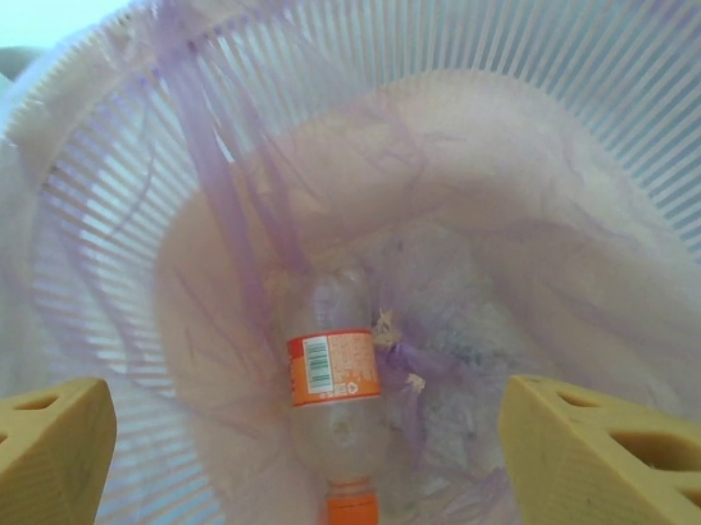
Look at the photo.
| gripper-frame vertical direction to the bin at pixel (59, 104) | up |
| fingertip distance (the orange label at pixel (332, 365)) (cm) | 23 |
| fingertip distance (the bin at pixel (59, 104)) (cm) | 13 |
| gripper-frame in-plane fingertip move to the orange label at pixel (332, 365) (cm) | 2 right; 15 down |
